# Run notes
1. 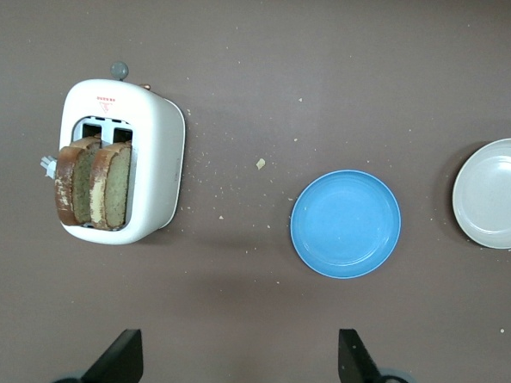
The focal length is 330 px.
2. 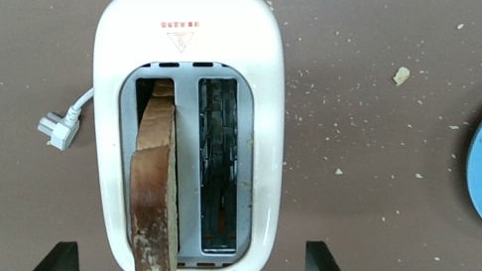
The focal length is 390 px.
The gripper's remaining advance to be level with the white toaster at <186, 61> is 9.0 centimeters.
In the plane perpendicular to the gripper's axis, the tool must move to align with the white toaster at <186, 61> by 0.9 centimeters to the left and 8.2 centimeters up.
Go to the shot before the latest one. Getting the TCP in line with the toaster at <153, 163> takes 13.9 centimeters to the left and 9.9 centimeters up.
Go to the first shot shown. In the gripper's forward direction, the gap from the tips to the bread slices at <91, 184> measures 22.0 centimeters.
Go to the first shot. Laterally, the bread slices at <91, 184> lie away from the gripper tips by 18.5 centimeters to the left.
